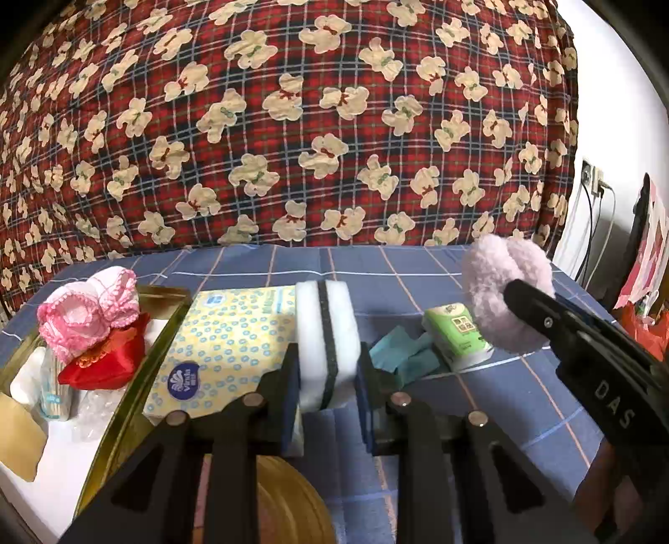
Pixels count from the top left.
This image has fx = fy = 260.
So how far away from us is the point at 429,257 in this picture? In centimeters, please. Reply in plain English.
In this image, the depth of the point at 429,257 is roughly 41.3 centimeters.
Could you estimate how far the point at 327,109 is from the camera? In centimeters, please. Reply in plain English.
From the viewpoint of this photo, the point at 327,109 is 31.0 centimeters away.
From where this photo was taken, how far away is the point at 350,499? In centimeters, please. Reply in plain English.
The estimated depth of the point at 350,499 from the camera is 11.2 centimeters.
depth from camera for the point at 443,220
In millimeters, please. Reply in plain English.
The range from the camera to the point at 443,220 is 441 millimeters.
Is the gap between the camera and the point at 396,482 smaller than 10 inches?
Yes
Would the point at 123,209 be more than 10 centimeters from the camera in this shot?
Yes
